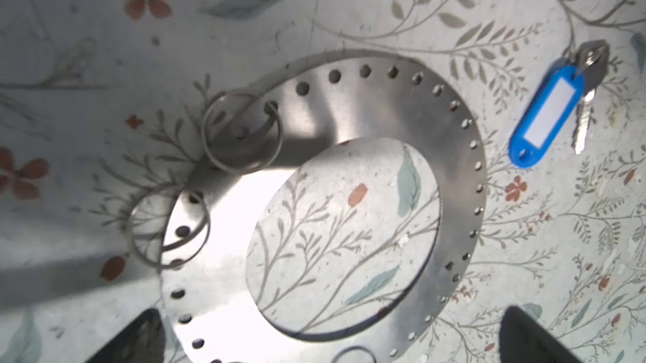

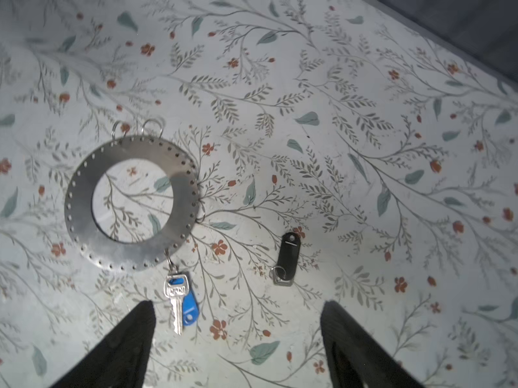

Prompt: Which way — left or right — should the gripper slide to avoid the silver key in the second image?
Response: right

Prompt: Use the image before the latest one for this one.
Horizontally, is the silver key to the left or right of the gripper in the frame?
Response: right

